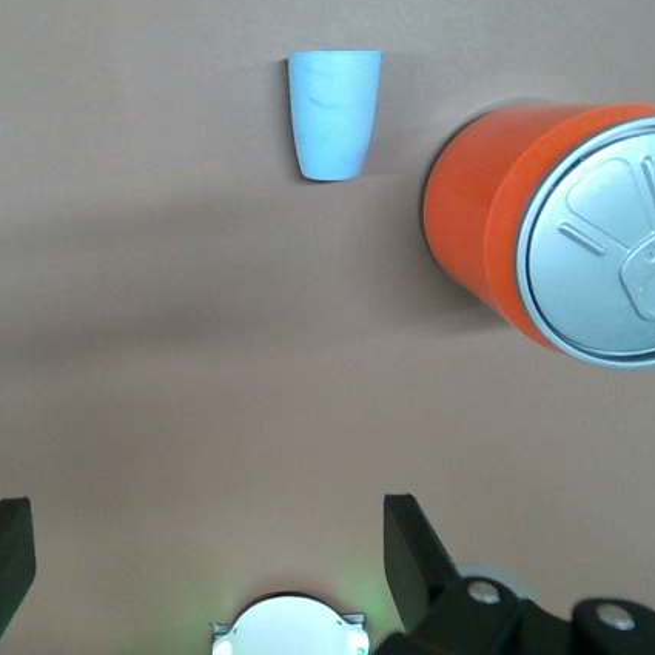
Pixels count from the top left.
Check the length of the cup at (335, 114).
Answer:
11.0 cm, roughly.
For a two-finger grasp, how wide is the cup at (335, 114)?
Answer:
About 7.2 cm.
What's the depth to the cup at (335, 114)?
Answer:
It's roughly 49.5 cm from the lens.
